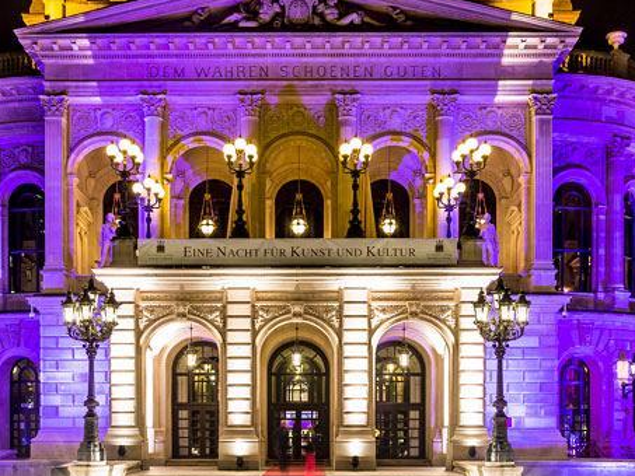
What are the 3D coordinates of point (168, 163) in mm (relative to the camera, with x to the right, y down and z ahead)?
(-5325, -2687, 55388)

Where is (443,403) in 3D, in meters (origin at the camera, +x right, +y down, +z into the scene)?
(4.15, 5.46, 51.31)

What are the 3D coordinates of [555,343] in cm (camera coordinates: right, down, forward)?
(844, 374, 5513)

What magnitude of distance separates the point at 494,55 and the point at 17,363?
74.6 ft

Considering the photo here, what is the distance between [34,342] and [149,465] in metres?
12.7

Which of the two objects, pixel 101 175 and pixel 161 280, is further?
pixel 101 175

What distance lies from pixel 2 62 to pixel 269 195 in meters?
13.5

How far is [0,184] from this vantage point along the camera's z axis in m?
61.7

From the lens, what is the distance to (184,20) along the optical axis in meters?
54.8

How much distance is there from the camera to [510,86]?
181 feet

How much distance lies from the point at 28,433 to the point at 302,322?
16675mm

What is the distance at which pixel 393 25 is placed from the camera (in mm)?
54544

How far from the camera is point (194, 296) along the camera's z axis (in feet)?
164

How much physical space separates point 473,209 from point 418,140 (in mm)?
3965

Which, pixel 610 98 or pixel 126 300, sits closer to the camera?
pixel 126 300

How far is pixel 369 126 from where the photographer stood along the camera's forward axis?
2176 inches

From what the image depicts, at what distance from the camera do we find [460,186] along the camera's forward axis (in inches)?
2010

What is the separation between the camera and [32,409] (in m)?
61.7

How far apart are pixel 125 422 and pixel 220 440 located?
12.0 feet

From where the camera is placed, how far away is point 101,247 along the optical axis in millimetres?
59334
